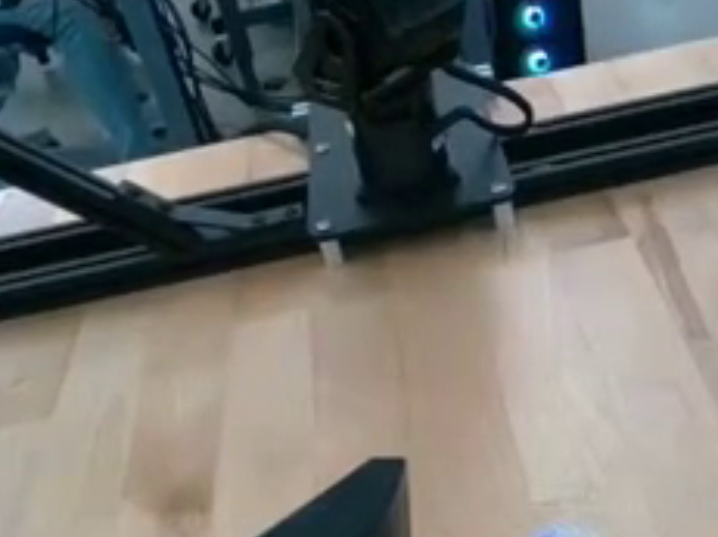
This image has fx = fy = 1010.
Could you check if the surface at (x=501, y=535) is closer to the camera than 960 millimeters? yes
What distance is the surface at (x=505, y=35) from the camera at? 2494 millimeters
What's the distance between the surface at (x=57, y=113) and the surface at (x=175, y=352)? 2045 millimeters
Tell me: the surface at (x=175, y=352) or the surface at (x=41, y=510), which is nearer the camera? the surface at (x=41, y=510)
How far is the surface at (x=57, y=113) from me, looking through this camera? 2505 millimeters
